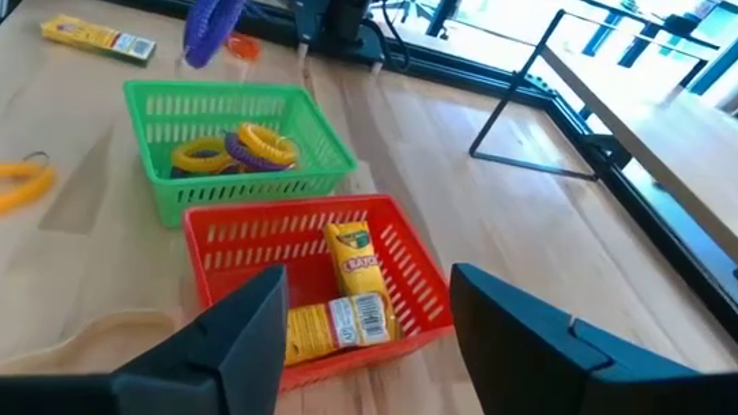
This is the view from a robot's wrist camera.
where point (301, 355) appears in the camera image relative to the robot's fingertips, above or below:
below
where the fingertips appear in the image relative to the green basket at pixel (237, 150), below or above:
below
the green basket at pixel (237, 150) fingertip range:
9 inches
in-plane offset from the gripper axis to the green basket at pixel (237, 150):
left: 3 inches; down: 1 inch
